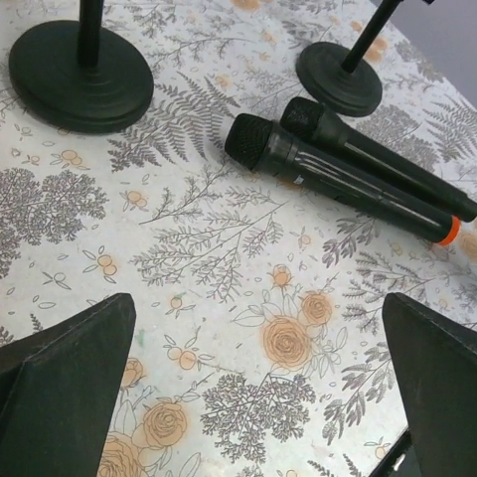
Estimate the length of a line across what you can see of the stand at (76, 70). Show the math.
True size ≈ 11.4 cm
Edge pixels: (43, 24), (119, 130)
Size in pixels = √((119 - 43)² + (130 - 24)²) = 130 px
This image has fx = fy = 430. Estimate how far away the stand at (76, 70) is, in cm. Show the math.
Depth = focal length × true size / size in pixels = 430 × 11.4 / 130 = 37.7 cm
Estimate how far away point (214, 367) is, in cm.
29.5
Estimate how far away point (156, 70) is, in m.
0.414
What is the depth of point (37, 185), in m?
0.311
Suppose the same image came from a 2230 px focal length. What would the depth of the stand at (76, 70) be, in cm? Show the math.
Depth = focal length × true size / size in pixels = 2230 × 11.4 / 130 = 195.6 cm
